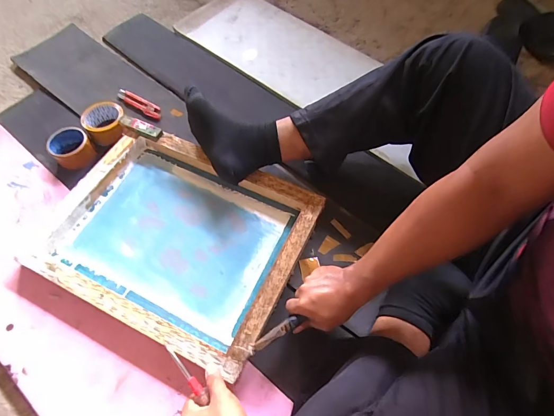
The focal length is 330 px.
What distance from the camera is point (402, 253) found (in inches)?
17.35

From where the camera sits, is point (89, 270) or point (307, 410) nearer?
point (307, 410)

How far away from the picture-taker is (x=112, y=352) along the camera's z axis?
1.806ft

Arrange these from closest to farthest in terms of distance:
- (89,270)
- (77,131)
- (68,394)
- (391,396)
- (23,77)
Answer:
(391,396) → (68,394) → (89,270) → (77,131) → (23,77)

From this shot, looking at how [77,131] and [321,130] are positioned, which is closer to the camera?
[321,130]

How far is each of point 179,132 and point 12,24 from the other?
0.701 metres

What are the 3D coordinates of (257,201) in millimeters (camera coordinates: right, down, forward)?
(-42, -13, 693)

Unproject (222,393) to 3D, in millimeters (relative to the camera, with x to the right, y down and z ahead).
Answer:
(-69, 234, 416)

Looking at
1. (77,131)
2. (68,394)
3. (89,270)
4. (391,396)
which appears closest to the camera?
(391,396)

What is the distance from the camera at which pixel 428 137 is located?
610 millimetres

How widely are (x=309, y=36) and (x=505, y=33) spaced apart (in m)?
0.554

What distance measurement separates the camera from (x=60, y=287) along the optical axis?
579 mm

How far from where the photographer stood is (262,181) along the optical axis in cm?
66.8

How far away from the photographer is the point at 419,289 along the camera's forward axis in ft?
1.769

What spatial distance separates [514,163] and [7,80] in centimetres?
113.3

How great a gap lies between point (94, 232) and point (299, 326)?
1.469 feet

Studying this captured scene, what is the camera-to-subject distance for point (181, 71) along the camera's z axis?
84.3 centimetres

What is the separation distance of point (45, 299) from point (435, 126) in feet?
2.496

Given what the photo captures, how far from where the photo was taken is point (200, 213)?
0.680 m

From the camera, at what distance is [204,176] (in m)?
0.731

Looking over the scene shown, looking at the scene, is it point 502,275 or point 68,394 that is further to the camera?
point 68,394

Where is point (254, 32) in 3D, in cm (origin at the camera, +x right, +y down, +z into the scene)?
(-6.3, -49.1, 92.2)

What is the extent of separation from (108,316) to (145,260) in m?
0.116
